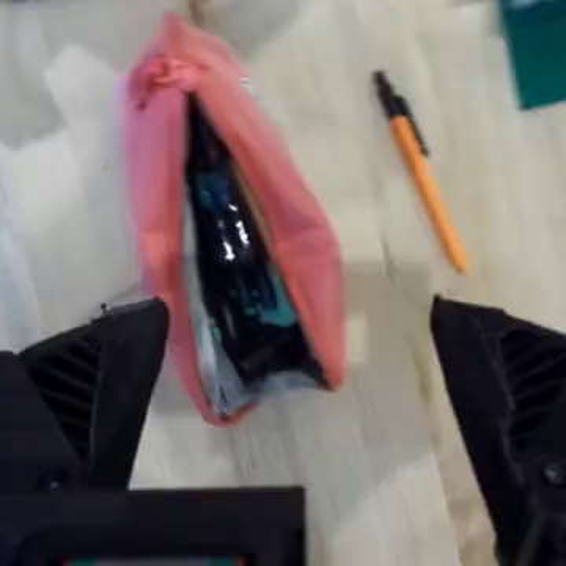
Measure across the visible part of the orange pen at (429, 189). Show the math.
True size ≈ 14.5 cm
Edges: (380, 71), (464, 273)
Size in the image = sqrt((464 - 380)^2 + (273 - 71)^2) = 219 px
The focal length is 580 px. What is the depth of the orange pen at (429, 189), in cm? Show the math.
Distance = focal length * true size / size in the image = 580 * 14.5 / 219 = 38.4 cm
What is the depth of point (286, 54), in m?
0.373
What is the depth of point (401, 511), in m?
0.404
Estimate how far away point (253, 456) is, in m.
0.390
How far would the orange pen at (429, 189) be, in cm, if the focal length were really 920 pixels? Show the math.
Distance = focal length * true size / size in the image = 920 * 14.5 / 219 = 60.9 cm
